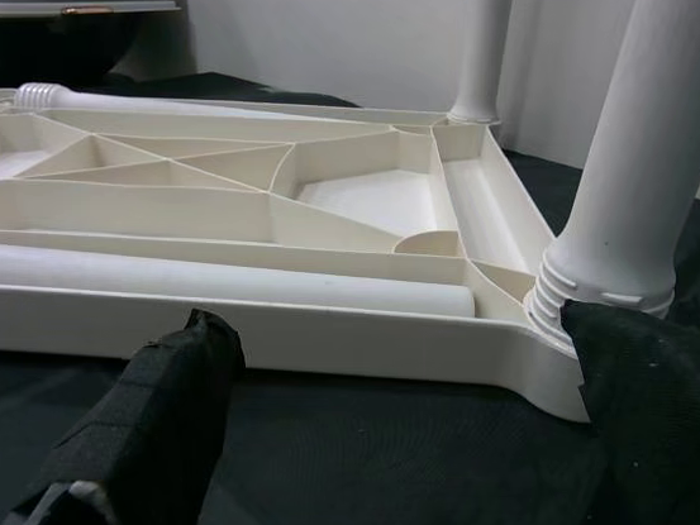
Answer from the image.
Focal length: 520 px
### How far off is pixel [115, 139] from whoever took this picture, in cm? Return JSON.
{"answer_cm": 41.9}

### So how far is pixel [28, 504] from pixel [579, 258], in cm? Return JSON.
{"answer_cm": 17.5}

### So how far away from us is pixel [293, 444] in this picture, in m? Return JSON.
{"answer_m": 0.198}

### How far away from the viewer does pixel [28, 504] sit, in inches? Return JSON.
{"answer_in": 2.3}

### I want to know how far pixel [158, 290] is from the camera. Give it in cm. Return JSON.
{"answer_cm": 22.9}

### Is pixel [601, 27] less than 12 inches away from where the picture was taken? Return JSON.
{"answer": false}

